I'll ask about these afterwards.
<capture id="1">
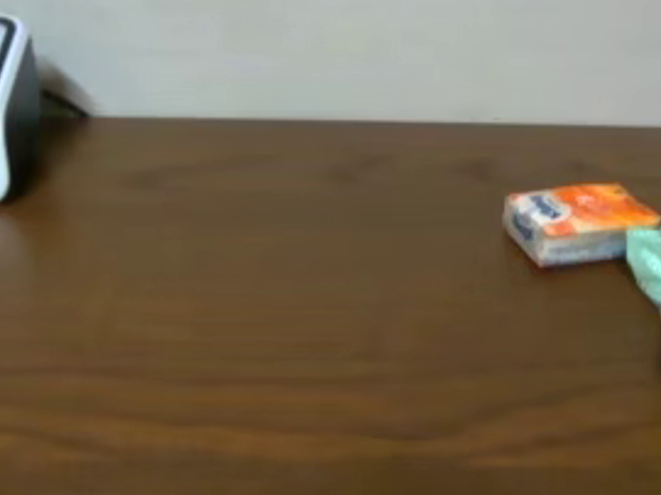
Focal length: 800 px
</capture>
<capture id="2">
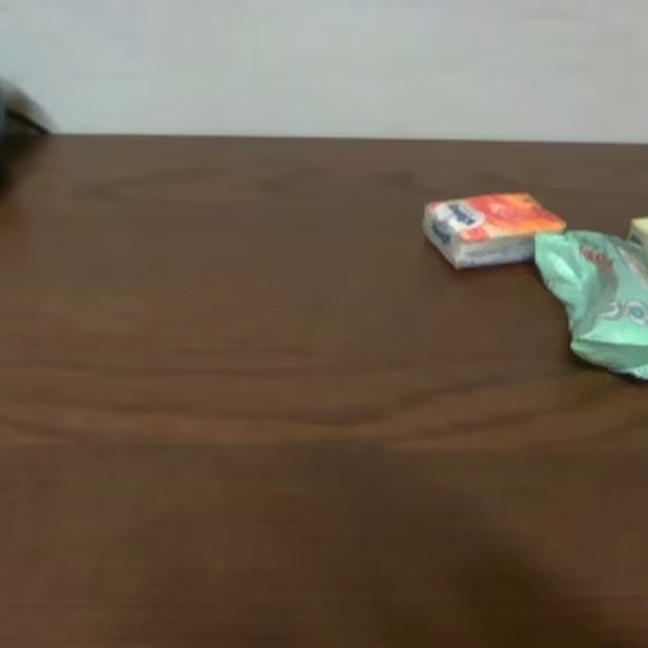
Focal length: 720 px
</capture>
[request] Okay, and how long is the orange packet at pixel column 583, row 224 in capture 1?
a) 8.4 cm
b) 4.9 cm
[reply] a
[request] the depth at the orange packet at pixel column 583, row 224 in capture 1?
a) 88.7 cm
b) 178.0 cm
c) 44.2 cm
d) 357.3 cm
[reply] c
